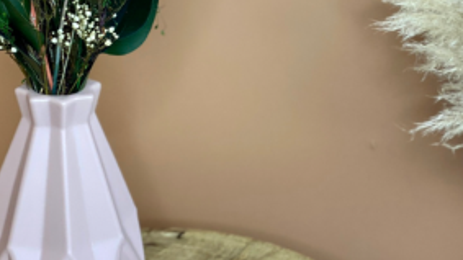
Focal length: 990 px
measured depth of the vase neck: 83.2 cm.
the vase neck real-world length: 6.4 cm.
